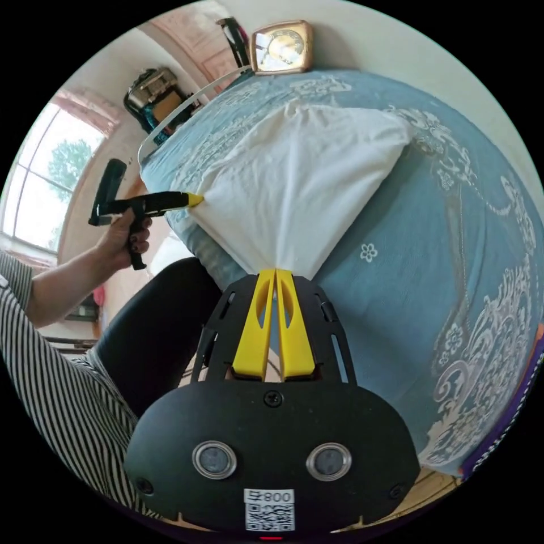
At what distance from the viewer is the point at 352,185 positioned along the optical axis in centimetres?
21.7

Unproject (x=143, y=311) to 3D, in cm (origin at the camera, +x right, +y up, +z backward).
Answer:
(-25.3, -7.0, -24.1)

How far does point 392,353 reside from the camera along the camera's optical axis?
0.158m

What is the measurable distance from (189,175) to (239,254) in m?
0.361

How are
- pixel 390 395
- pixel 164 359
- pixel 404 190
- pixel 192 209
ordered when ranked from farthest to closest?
1. pixel 192 209
2. pixel 164 359
3. pixel 404 190
4. pixel 390 395

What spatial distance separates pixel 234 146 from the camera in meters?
0.341

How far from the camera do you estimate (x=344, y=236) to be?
0.700 ft

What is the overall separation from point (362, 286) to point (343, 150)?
26.2 cm

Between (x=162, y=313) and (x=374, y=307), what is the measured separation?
35.5cm

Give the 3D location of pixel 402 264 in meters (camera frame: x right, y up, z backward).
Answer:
(0.178, 0.016, -0.175)

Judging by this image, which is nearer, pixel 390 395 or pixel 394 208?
pixel 390 395

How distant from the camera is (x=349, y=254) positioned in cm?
20.6

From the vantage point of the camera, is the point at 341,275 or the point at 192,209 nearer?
the point at 341,275

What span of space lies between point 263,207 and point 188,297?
0.217 m

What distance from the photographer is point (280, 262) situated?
22.6 cm

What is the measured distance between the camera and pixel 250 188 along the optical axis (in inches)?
10.82

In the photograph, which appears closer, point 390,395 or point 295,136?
point 390,395

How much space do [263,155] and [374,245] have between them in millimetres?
287

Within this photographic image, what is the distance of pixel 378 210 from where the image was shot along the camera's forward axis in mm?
200

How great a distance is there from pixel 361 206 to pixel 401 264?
10.5cm

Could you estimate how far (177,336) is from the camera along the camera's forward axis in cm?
26.5

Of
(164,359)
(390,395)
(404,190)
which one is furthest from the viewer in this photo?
(164,359)

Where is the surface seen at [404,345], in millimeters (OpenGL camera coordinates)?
(174, -92, -154)
